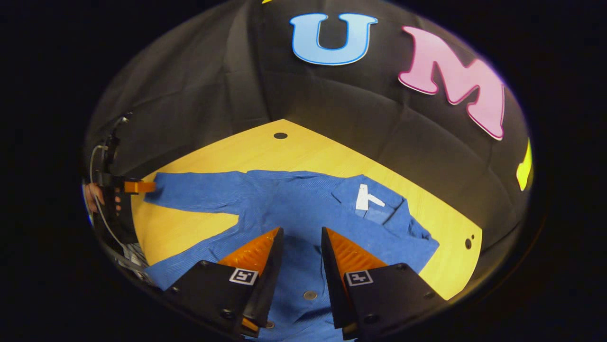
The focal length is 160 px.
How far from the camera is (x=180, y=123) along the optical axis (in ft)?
1.957

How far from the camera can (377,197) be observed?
0.371 meters

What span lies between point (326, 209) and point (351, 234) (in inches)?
3.36

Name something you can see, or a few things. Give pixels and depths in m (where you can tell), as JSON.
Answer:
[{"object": "yellow table", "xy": [265, 147], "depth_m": 0.524}, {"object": "blue button-up shirt", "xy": [293, 199], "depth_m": 0.353}, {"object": "white tag", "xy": [365, 196], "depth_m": 0.372}, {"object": "button", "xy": [310, 296]}]

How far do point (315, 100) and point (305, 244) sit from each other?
556 mm

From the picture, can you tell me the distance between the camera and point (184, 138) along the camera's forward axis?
668mm

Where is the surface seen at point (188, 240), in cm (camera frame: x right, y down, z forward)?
(-25.2, 16.3, 23.0)

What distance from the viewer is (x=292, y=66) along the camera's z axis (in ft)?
1.551

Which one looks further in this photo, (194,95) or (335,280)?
(194,95)

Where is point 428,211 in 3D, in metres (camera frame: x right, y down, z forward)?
(0.386, 0.130, 0.341)

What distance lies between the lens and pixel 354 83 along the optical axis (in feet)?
1.278

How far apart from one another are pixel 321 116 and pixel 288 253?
55.0 centimetres

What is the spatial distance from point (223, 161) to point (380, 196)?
486 millimetres

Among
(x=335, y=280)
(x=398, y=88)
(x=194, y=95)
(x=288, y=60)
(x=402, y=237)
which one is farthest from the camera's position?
(x=194, y=95)

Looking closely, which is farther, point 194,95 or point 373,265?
point 194,95

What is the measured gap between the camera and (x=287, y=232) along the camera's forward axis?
0.284 m

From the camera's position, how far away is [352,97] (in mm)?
429

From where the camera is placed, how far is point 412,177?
44.9cm
